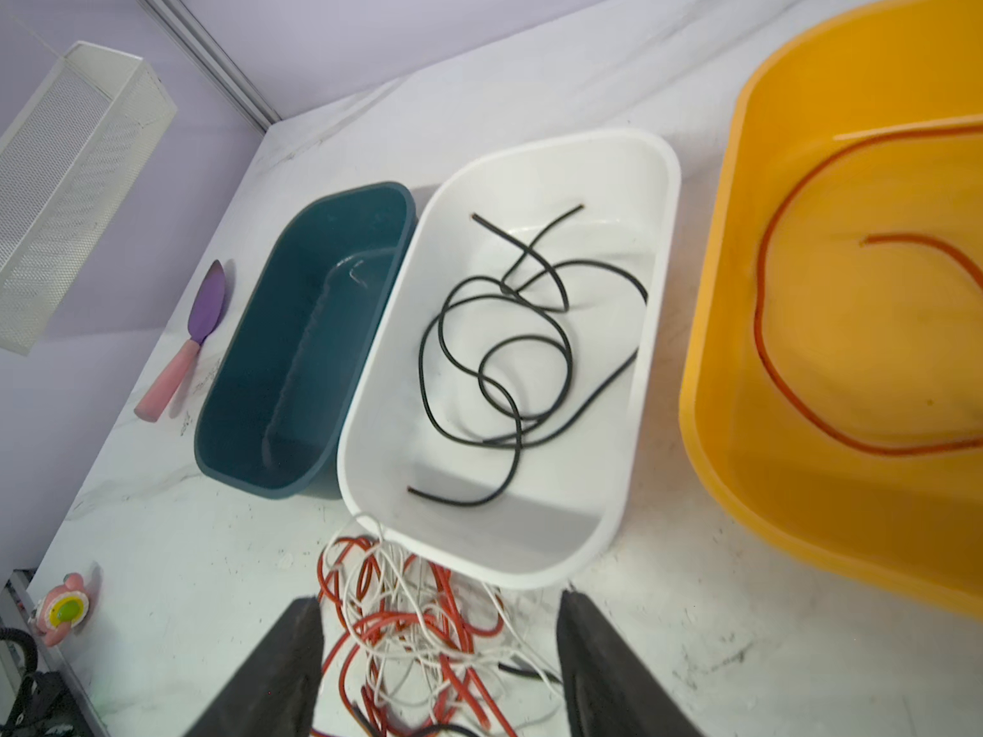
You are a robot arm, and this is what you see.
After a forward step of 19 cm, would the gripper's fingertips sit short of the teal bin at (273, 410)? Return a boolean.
true

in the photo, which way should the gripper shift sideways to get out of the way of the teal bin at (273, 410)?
right

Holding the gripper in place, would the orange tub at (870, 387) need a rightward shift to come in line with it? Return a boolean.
false

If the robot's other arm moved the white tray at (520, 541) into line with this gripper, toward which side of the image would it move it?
left

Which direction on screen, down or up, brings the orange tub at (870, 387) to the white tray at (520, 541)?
down

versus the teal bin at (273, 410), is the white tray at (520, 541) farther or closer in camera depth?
closer

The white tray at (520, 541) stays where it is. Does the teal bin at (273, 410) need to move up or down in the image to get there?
down

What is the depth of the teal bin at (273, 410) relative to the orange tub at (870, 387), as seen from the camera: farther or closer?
farther

